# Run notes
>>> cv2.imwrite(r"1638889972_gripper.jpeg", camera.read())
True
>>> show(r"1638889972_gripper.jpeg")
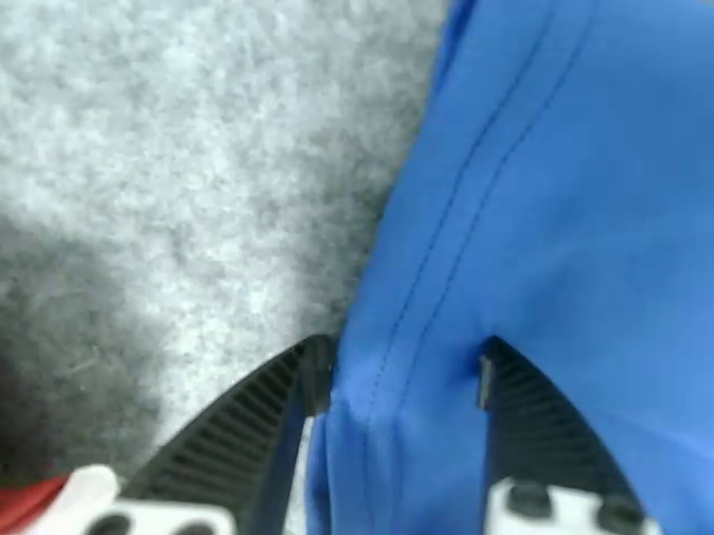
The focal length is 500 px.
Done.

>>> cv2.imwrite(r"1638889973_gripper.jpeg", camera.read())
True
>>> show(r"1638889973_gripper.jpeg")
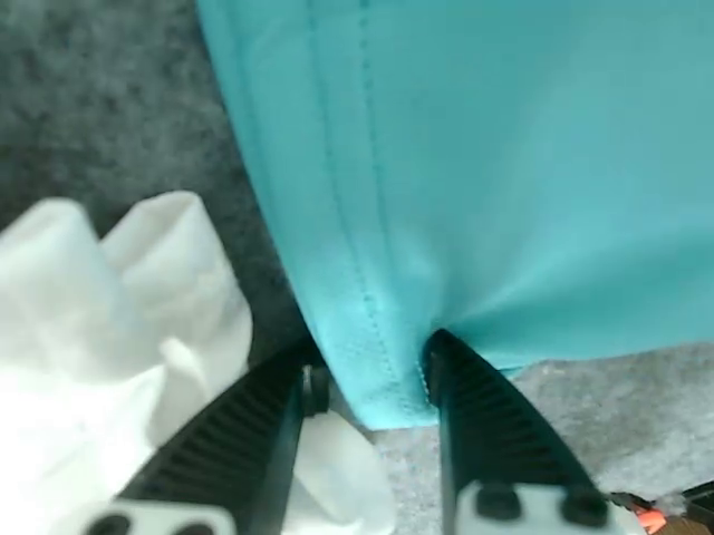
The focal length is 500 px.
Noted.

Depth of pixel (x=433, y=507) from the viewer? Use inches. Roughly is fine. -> 8
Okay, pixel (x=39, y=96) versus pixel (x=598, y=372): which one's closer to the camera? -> pixel (x=39, y=96)
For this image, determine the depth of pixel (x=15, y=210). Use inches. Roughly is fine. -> 3
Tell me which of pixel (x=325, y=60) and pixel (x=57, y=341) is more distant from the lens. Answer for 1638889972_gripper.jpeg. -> pixel (x=57, y=341)
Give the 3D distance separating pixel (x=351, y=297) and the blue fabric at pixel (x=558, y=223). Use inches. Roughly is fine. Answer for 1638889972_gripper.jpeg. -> 2
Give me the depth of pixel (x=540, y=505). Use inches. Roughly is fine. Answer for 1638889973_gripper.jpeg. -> 3
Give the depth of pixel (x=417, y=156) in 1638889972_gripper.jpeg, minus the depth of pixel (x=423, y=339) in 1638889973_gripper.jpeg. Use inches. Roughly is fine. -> -1
